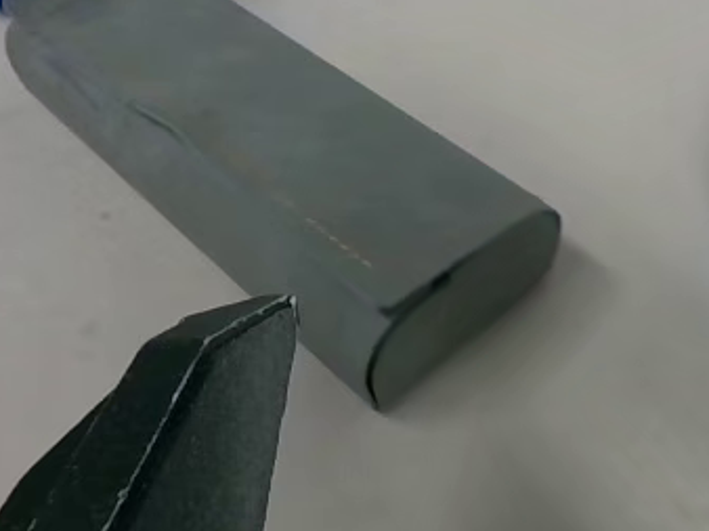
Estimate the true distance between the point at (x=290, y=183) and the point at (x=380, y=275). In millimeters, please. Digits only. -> 32
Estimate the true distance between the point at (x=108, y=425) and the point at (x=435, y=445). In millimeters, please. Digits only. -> 101
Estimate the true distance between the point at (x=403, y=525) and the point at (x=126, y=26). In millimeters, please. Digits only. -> 143
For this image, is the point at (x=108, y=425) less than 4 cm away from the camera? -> no
